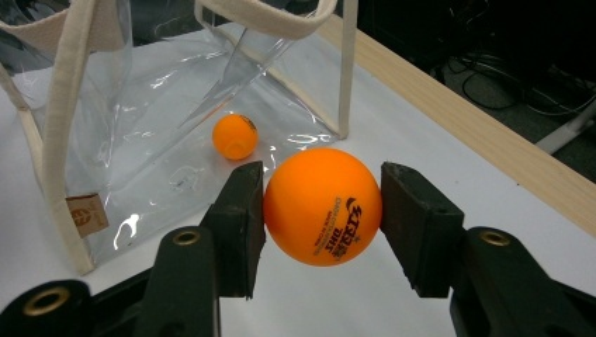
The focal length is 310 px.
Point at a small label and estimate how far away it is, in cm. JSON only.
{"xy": [86, 207], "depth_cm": 19.5}
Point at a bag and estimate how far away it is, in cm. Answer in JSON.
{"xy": [122, 108], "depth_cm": 31.5}
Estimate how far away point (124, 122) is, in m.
0.304
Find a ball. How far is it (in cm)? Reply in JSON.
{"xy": [321, 200], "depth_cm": 7.9}
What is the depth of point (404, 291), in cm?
21.6
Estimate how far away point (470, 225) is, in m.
0.253
